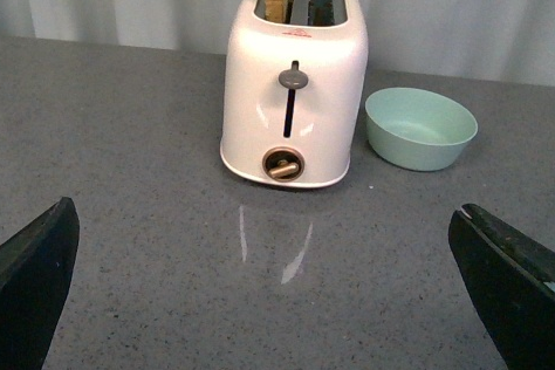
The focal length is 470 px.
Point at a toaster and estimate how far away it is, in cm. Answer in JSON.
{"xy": [295, 101], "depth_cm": 39.9}
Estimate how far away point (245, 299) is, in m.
0.360
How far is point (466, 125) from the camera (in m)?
0.520
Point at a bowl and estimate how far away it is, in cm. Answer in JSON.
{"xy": [420, 128], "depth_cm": 57.5}
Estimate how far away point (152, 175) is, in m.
0.489
